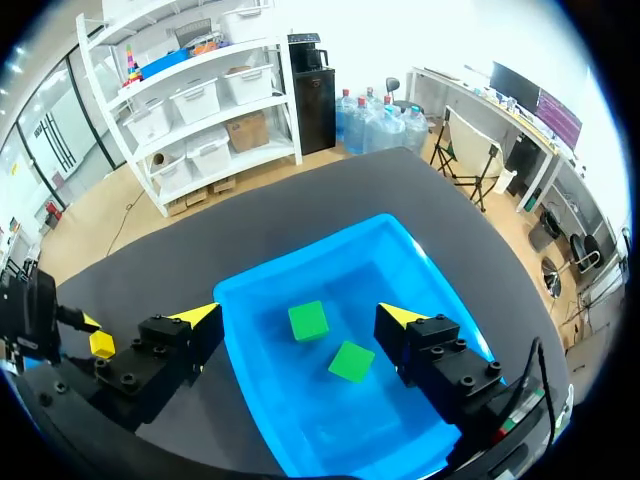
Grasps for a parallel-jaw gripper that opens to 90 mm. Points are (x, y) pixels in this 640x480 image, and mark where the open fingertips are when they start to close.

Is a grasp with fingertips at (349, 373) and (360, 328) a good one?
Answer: No

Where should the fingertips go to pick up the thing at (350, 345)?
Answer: [[324, 350], [373, 373]]

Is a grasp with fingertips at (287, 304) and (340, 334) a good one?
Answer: No

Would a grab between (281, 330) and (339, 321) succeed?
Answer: Yes

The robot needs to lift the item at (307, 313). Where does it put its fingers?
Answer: [[283, 331], [336, 318]]

